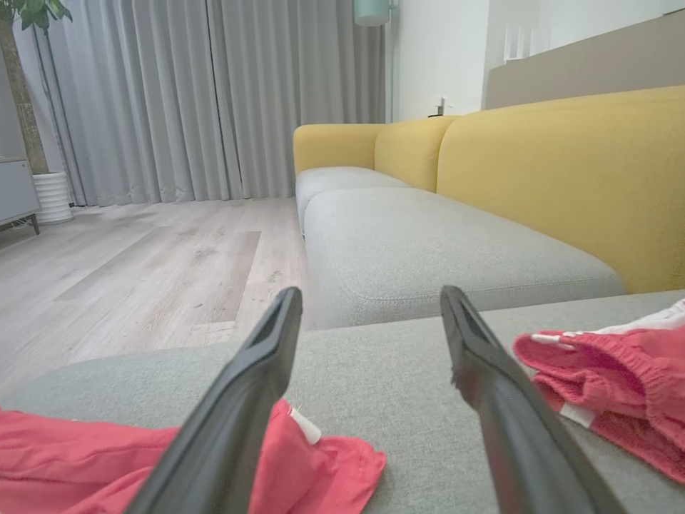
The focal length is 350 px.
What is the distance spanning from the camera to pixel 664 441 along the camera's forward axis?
0.614 feet

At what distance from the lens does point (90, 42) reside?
302.1 cm

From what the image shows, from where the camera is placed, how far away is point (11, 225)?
256.3cm

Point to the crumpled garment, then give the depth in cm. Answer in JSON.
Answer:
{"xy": [21, 457], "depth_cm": 16.5}

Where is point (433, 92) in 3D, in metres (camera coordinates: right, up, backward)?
(0.608, 1.095, -2.309)

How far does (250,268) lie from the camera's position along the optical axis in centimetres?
165.1

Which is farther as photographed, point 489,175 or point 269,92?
point 269,92

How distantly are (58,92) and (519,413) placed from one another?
13.586 feet

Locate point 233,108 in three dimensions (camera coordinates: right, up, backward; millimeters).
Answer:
(-996, 1368, -3346)

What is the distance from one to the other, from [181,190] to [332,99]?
170.2 centimetres

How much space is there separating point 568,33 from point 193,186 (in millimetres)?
3172

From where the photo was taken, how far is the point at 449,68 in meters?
2.051

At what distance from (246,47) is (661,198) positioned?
11.364 ft

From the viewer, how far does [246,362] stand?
0.071 m

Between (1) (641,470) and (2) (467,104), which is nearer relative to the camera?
(1) (641,470)

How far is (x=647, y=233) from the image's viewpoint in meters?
0.607

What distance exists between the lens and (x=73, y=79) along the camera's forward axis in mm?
3085

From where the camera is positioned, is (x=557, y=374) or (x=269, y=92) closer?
(x=557, y=374)
